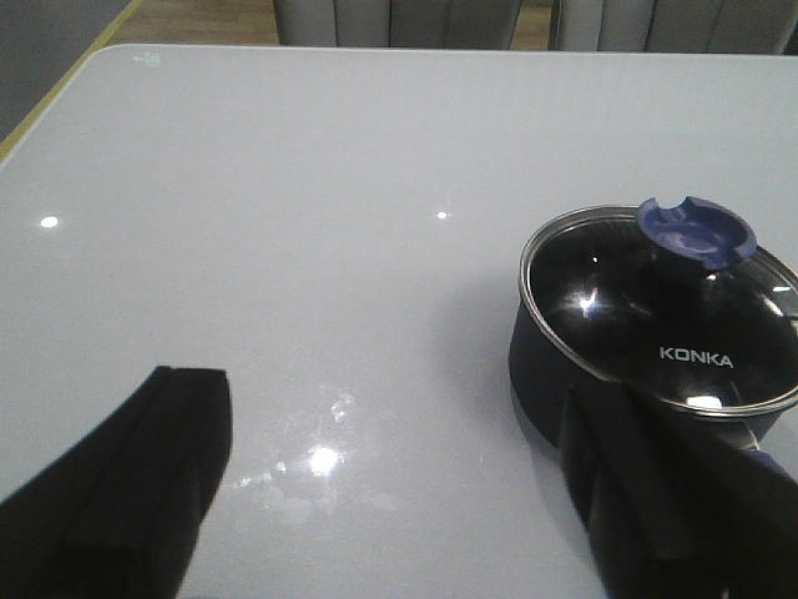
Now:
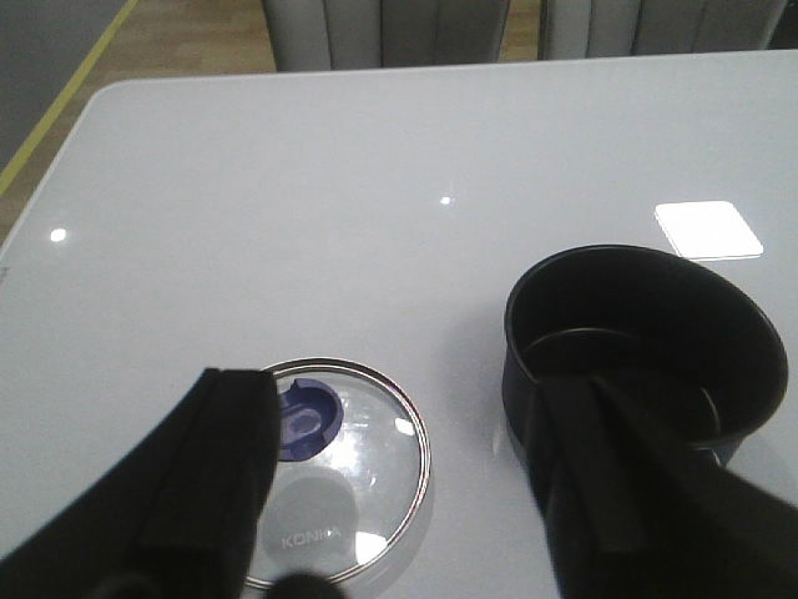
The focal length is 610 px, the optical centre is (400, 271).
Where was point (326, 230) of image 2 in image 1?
[324, 196]
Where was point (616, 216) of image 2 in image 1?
[628, 199]
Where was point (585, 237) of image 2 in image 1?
hidden
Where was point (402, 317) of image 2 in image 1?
[400, 284]
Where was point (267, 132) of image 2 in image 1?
[268, 101]
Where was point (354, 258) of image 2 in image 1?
[352, 225]
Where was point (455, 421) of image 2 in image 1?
[454, 389]
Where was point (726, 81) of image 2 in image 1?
[741, 80]
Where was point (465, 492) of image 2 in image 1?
[462, 462]
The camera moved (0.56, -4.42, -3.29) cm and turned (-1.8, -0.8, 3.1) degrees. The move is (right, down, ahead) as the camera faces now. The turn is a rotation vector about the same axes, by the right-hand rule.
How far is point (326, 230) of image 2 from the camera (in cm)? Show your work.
Same point in image 1: (324, 196)
Lens distortion: small
Corrected for the turn = (324, 196) rotated by (1.8, 0.8, -3.1) degrees = (328, 181)
Parallax in y = 181 − 230 = -49 px
Pixels from centre = 181 − 271 = -90 px
Depth = (focal length × move down − pixels from centre × move ahead) / parallax = (610 × (-4.42) − (-90) × (-3.29)) / (-49) = (-2696.2 − 296.1) / (-49) = -2992.3 / (-49) = 61.1 cm
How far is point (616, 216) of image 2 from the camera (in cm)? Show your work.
Same point in image 1: (628, 199)
Lens distortion: small
Corrected for the turn = (628, 199) rotated by (1.8, 0.8, -3.1) degrees = (634, 166)
Parallax in y = 166 − 216 = -50 px
Pixels from centre = 166 − 271 = -105 px
Depth = (focal length × move down − pixels from centre × move ahead) / parallax = (610 × (-4.42) − (-105) × (-3.29)) / (-50) = (-2696.2 − 345.45) / (-50) = -3041.65 / (-50) = 60.8 cm
